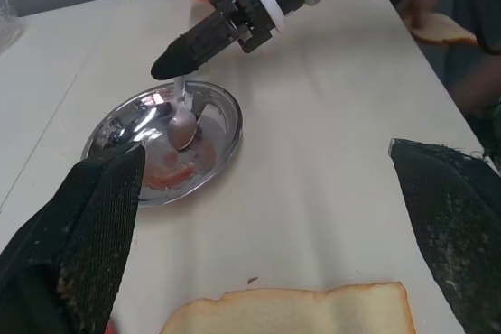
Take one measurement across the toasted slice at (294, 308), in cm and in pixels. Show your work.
Physical size ≈ 12.2 cm
Opposite edges: (180, 308), (408, 308)
Size in pixels = 408 − 180 = 228 px
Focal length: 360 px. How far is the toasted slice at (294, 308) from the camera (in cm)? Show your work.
Depth = focal length × physical size / size in pixels = 360 × 12.2 / 228 = 19.3 cm
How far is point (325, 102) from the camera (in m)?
0.311
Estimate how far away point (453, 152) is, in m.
0.076
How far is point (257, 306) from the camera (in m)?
0.194
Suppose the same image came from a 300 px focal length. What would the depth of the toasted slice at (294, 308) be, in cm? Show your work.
Depth = focal length × physical size / size in pixels = 300 × 12.2 / 228 = 16.1 cm
